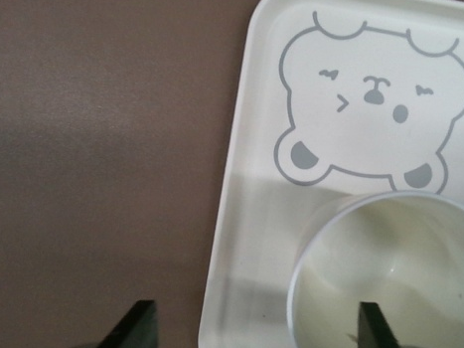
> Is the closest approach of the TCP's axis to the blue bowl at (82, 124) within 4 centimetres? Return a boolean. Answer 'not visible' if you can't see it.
not visible
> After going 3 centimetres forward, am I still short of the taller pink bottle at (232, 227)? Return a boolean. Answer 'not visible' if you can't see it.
not visible
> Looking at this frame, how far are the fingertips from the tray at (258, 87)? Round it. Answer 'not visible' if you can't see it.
12 centimetres
